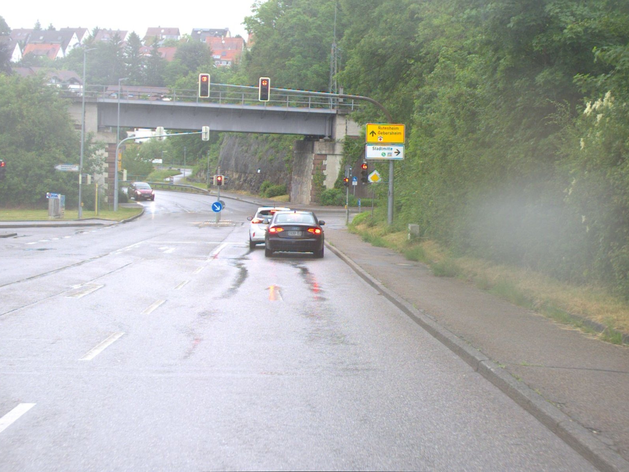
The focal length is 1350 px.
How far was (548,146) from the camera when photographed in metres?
27.2

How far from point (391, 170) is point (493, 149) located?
31351 millimetres

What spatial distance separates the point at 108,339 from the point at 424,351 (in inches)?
145

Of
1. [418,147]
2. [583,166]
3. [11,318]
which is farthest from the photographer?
[418,147]

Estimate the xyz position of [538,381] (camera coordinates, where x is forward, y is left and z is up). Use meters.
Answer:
(11.42, -1.89, -1.22)

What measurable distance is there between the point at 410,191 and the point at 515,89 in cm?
2875

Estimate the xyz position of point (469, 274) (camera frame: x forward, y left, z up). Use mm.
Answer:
(29809, -3441, -851)

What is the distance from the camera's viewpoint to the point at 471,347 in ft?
46.8

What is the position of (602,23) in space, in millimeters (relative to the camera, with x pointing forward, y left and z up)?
(23822, -5097, 3733)

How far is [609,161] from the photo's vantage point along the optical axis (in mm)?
21290

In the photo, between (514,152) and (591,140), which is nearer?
(591,140)

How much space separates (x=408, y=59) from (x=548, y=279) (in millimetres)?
40434

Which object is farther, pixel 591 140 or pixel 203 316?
pixel 591 140

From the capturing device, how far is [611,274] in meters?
22.1

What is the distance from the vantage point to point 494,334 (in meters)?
16.2

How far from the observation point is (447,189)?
4261cm

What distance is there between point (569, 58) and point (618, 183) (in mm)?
8173

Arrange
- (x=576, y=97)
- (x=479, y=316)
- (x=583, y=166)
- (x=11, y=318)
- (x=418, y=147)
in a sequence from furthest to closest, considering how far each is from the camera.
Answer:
(x=418, y=147) > (x=576, y=97) > (x=583, y=166) > (x=479, y=316) > (x=11, y=318)

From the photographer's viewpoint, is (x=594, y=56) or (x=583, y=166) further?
(x=594, y=56)

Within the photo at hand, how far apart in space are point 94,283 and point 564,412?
691 inches

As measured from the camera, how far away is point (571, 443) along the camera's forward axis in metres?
8.84

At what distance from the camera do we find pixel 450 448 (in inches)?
345

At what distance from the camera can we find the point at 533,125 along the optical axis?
29735mm
